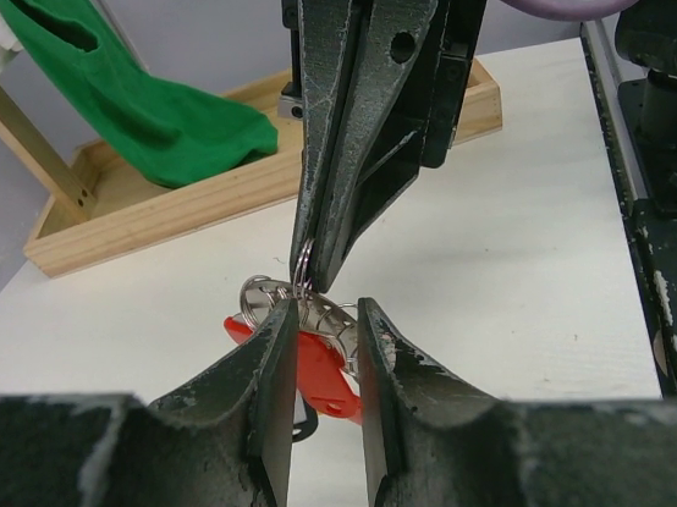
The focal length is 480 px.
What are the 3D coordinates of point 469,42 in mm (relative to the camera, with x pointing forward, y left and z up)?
(174, -48, 78)

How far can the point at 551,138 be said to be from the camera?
48.1cm

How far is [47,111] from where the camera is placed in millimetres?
704

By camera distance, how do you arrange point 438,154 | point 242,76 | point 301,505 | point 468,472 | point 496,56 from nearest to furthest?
point 468,472 → point 438,154 → point 301,505 → point 496,56 → point 242,76

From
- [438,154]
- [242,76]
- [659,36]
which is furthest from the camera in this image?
[242,76]

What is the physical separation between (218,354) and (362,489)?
17.7cm

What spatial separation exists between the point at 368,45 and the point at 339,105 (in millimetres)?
20

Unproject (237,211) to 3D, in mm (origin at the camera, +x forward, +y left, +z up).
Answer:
(546, 116, 48)

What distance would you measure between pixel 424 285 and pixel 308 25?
28.4 cm

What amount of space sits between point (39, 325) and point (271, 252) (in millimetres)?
279

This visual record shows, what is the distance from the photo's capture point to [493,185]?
461mm

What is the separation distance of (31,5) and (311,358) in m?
0.431

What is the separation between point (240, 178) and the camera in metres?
0.517

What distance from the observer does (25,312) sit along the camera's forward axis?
1.800ft

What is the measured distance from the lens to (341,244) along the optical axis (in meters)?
0.163

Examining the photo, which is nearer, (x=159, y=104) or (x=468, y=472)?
(x=468, y=472)

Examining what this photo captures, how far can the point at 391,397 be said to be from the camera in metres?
0.077

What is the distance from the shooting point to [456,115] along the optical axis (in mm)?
186

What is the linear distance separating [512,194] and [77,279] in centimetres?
49.5

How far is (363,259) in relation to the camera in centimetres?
44.4

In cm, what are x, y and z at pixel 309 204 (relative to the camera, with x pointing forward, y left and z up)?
(15.3, 0.9, 1.6)

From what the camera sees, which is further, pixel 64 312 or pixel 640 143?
pixel 64 312

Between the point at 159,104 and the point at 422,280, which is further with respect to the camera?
the point at 159,104
